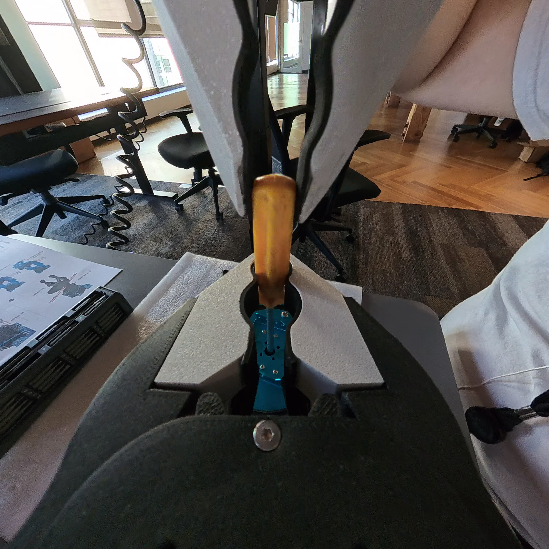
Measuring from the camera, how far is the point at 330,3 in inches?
43.13

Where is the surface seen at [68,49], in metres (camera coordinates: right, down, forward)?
(-2.638, -2.883, 2.949)

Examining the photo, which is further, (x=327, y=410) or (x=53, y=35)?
(x=53, y=35)

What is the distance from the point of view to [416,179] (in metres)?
2.178

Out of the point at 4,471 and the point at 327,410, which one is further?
the point at 4,471

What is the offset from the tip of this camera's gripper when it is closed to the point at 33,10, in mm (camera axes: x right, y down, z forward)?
(-2686, -2931, 2419)

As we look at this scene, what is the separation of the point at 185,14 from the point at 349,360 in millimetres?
99

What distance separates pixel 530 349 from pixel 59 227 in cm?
246.9

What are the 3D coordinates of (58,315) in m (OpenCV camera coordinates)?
(-0.284, 0.054, 0.303)

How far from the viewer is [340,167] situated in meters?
0.079

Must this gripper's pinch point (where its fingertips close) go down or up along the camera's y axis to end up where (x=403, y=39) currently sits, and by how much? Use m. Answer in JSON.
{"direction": "up", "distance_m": 0.043}

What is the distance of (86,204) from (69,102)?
1.029 meters

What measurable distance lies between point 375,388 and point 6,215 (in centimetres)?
293.5

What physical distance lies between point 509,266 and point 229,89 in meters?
0.362

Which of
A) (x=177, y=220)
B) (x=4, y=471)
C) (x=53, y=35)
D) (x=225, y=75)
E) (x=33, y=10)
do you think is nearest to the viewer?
(x=225, y=75)

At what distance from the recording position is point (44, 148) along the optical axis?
1060mm

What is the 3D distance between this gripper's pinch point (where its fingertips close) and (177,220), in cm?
183.1

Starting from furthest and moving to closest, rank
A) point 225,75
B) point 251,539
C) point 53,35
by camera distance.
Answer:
point 53,35, point 225,75, point 251,539

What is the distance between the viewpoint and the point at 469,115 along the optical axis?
3474 mm

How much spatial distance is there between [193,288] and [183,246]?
1.336 m

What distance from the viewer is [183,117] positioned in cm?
171.7

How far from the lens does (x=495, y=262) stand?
4.456 ft

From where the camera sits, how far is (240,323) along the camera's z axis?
0.084 meters

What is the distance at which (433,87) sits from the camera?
260 millimetres

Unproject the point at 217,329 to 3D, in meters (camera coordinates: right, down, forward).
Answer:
(-0.020, 0.019, 0.081)

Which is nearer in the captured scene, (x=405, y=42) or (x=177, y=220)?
(x=405, y=42)

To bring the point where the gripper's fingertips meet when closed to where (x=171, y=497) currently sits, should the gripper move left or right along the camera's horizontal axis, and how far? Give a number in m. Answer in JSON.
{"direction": "left", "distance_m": 0.018}
